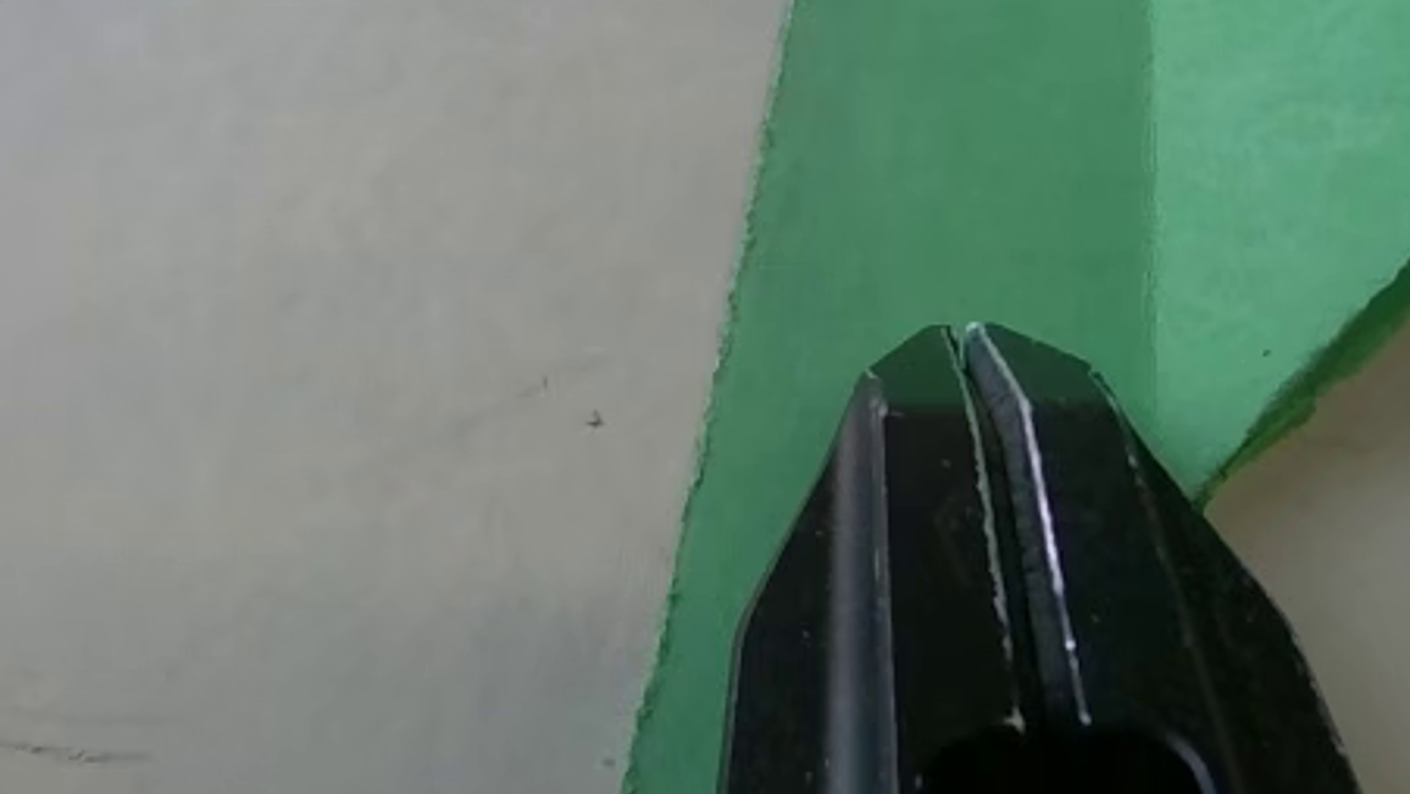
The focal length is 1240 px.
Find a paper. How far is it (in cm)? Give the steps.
Location: (1189, 14)
Edge pixels: (751, 216), (1372, 351)
Apparent size = √((1372 - 751)² + (351 - 216)²) = 636 px
True size ≈ 5.6 cm
Depth = focal length · true size / apparent size = 1240 · 5.6 / 636 = 10.9 cm
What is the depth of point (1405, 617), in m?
0.092
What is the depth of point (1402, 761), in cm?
8.7
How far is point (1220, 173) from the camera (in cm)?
10.9
